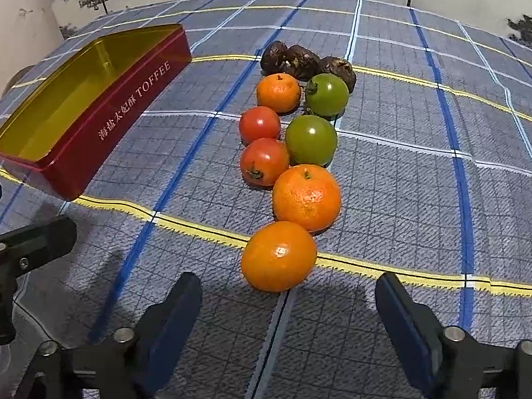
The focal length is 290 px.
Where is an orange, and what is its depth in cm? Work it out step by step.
Pixel: (278, 257)
Opposite edges: (250, 285), (305, 230)
Size in pixels = √((305 - 250)² + (285 - 230)²) = 78 px
Real size ≈ 3.9 cm
Distance = focal length × real size / size in pixels = 290 × 3.9 / 78 = 14.5 cm
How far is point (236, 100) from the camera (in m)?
0.25
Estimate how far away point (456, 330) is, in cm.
7.0
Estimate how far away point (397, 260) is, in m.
0.16
